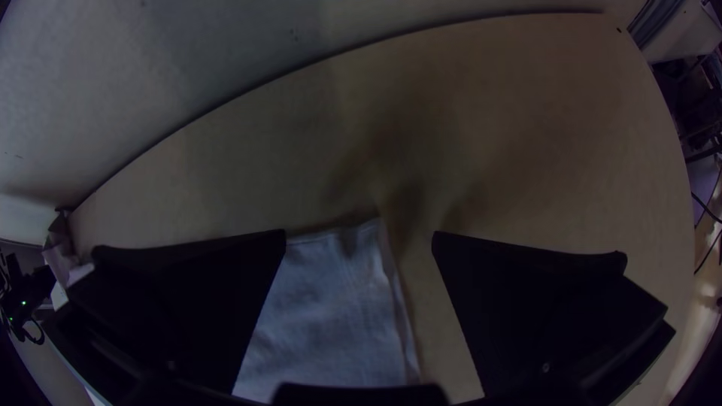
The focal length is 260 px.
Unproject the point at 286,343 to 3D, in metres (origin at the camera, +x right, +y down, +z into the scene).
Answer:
(-0.041, 0.096, 0.116)

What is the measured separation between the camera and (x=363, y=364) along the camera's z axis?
10.8cm

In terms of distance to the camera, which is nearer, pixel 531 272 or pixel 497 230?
pixel 531 272

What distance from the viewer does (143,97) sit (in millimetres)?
133

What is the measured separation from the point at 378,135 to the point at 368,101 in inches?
0.79

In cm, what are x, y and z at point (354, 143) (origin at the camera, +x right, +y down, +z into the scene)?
(-0.3, -1.5, 13.2)

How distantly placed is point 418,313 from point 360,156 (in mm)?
84

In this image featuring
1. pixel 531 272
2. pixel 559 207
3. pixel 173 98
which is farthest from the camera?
pixel 173 98

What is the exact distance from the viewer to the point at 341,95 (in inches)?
5.45

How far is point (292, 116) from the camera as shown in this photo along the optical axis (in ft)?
0.46

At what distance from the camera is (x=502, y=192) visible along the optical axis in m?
0.12

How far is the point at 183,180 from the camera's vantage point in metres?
0.15

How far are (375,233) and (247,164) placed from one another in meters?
0.08

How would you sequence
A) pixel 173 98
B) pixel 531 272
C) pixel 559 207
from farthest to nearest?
1. pixel 173 98
2. pixel 559 207
3. pixel 531 272

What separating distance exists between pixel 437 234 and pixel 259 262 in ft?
0.26

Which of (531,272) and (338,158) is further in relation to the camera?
(338,158)

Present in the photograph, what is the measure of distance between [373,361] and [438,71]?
161 millimetres

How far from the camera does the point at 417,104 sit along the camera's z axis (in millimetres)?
130

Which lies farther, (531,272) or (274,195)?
(274,195)

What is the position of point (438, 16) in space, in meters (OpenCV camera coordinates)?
(0.052, -0.103, 0.143)

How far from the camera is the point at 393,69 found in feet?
0.45

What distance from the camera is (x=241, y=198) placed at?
0.14 meters

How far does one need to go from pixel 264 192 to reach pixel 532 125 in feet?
0.50
